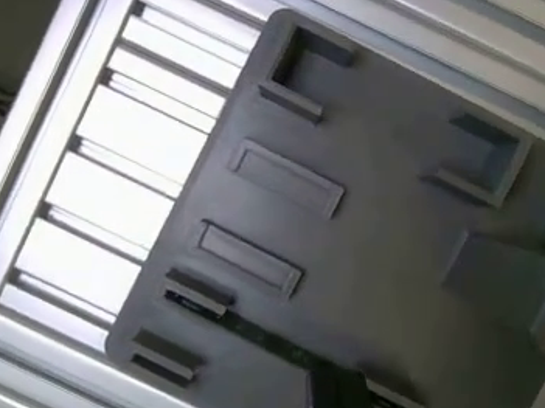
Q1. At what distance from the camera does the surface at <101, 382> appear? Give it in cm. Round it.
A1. approximately 33 cm

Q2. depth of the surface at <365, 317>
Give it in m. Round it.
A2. approximately 0.32 m

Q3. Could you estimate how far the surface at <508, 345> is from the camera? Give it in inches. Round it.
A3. approximately 13 in

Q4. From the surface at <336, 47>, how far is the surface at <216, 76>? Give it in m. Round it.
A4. approximately 0.07 m

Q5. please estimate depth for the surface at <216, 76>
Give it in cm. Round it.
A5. approximately 33 cm

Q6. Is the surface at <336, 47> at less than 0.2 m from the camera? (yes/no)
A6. no

